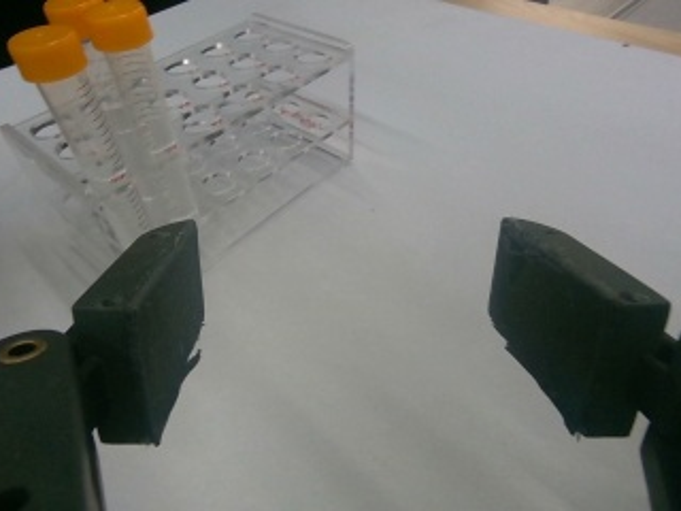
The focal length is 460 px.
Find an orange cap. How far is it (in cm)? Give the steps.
Position in the image: (43, 47)
Endpoints: (18, 64), (80, 41)
Span in pixels = √((80 − 18)² + (64 − 41)²) = 66 px
True span ≈ 2.0 cm
Depth = focal length × true span ÷ span in pixels = 460 × 2.0 ÷ 66 = 13.9 cm
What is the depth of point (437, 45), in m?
0.391
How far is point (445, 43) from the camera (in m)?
0.394
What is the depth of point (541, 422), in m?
0.173
